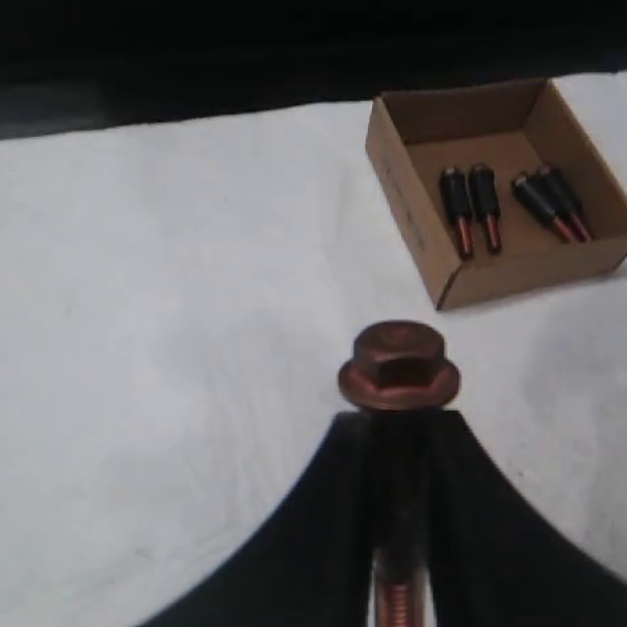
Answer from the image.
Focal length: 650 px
distance from the copper-coloured bolt at column 400, row 368 to the white-covered bench at column 166, row 323 is roughly 0.31m
From the camera's viewpoint, the closer of the copper-coloured bolt at column 400, row 368 and the open cardboard box at column 411, row 203 is the copper-coloured bolt.
The open cardboard box at column 411, row 203 is roughly 0.15m across.
